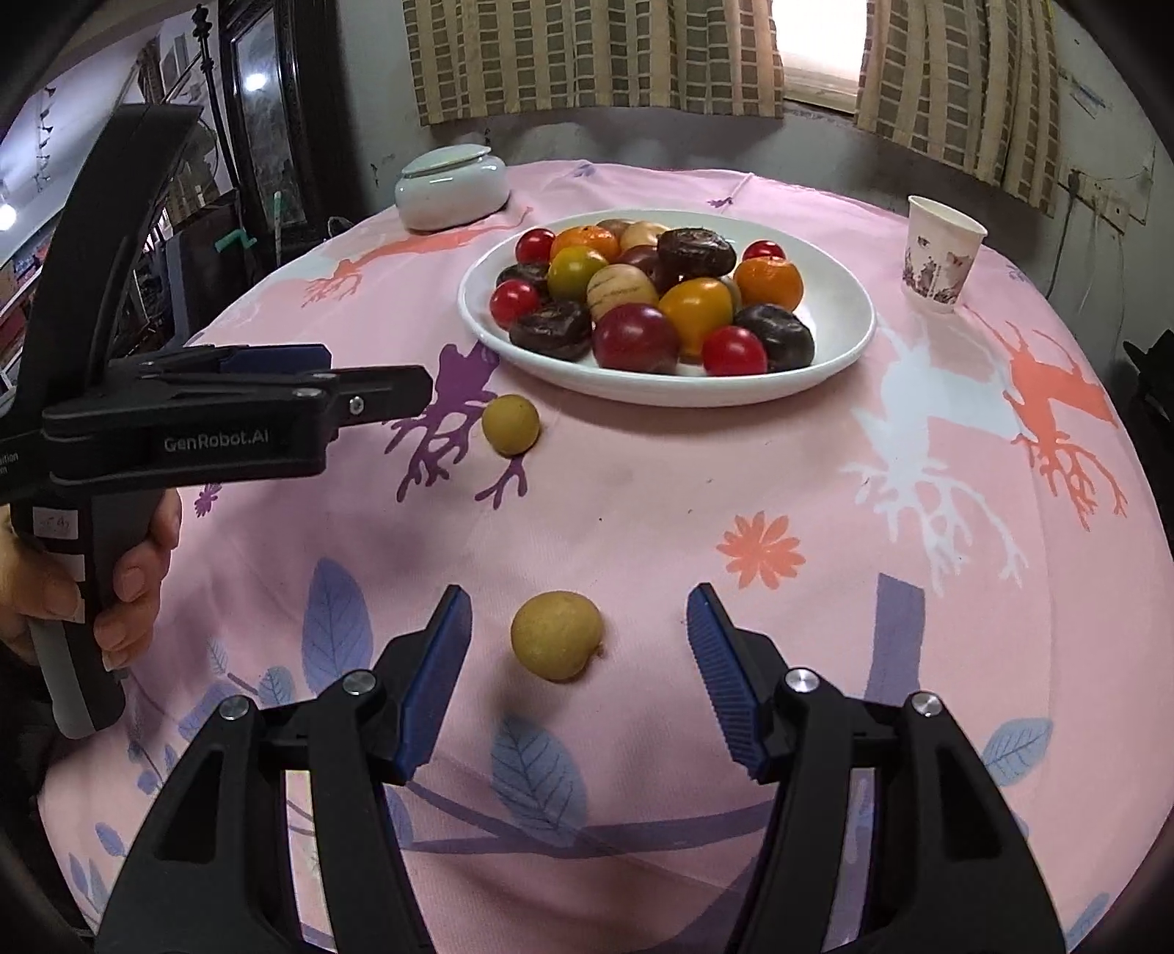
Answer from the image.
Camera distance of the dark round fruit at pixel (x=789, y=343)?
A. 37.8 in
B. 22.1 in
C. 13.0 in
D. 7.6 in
D. 7.6 in
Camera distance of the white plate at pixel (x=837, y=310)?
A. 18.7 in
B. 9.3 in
B. 9.3 in
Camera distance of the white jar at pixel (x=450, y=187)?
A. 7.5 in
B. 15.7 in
B. 15.7 in
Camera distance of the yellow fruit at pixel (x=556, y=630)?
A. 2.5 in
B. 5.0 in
B. 5.0 in
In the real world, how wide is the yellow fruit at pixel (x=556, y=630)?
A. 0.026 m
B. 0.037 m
A. 0.026 m
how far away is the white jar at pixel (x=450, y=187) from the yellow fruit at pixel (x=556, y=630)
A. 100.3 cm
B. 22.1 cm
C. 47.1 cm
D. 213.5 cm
C. 47.1 cm
